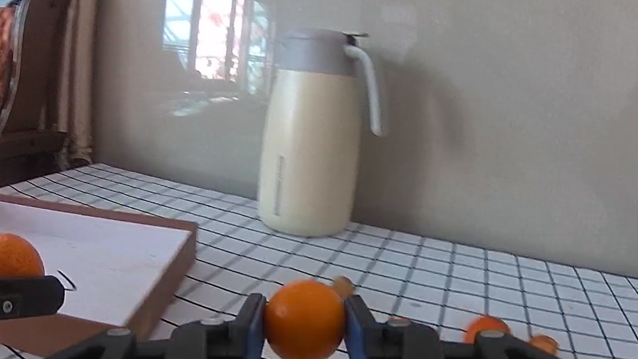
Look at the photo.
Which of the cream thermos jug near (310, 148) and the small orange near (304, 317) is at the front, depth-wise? The small orange.
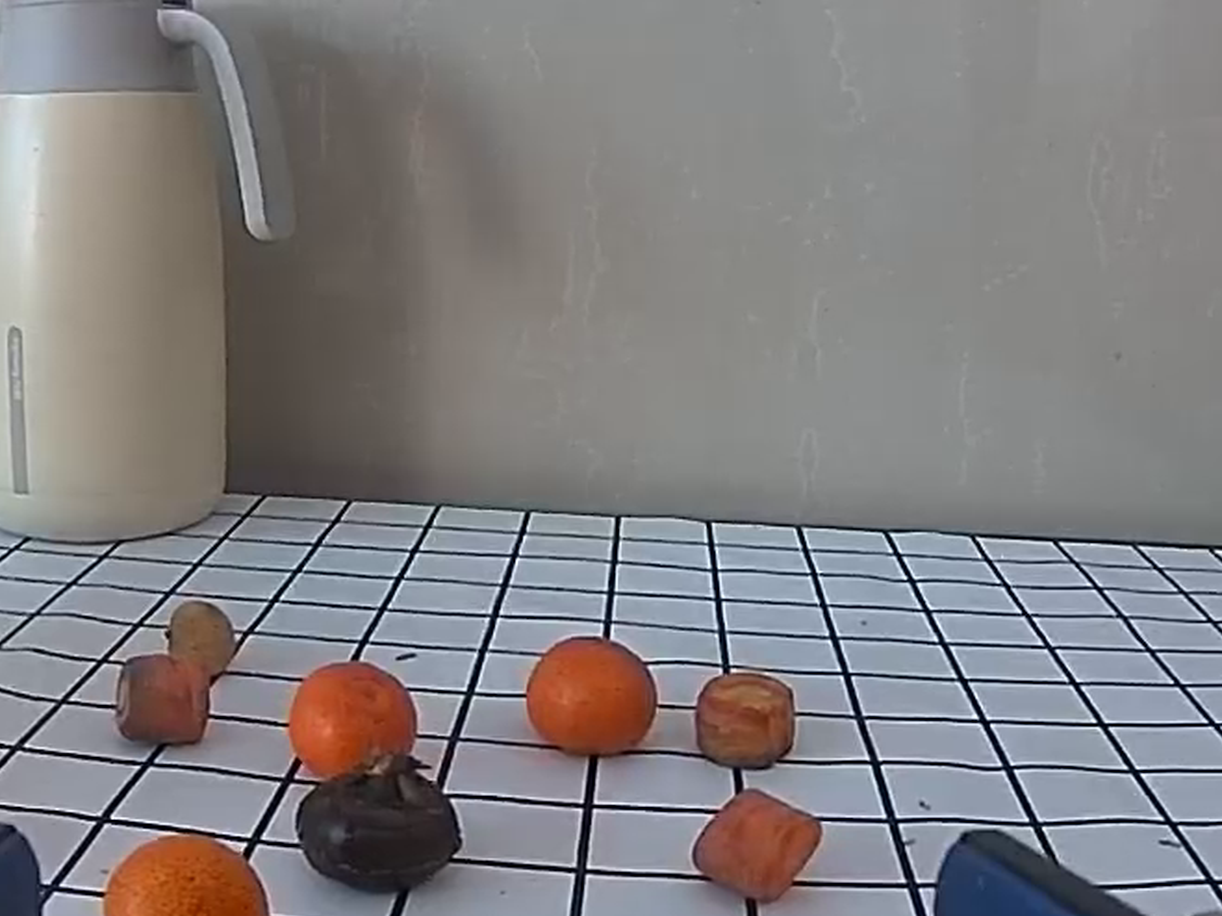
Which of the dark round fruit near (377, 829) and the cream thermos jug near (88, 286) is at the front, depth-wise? The dark round fruit.
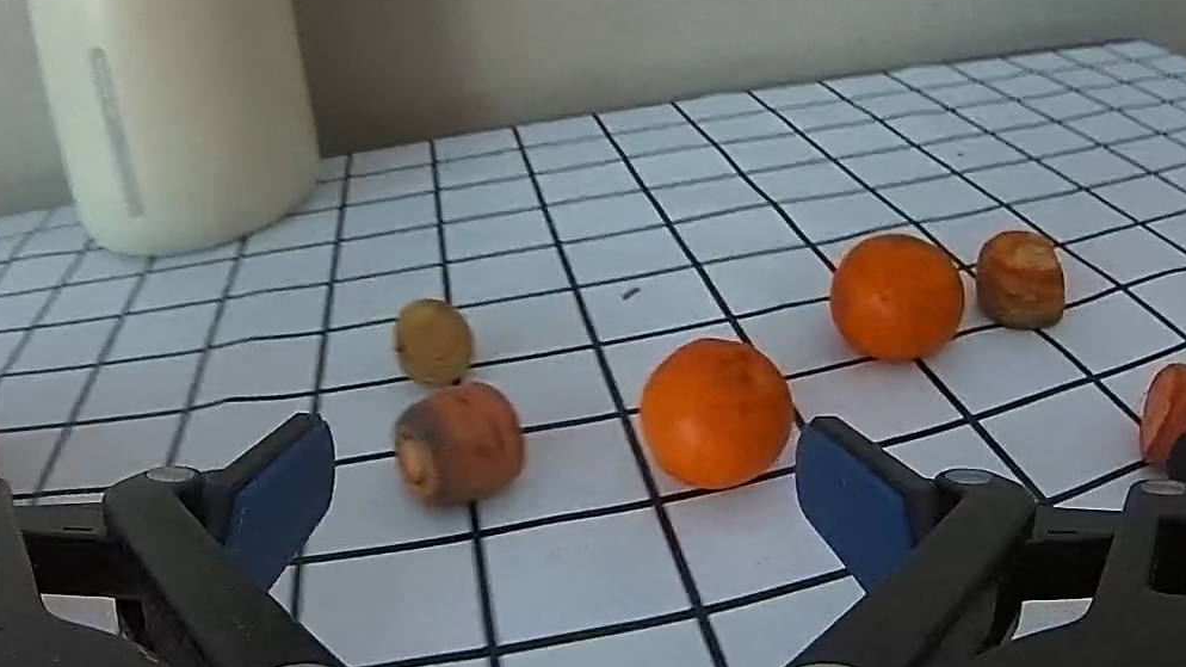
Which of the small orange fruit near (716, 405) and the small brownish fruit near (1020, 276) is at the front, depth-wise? The small orange fruit.
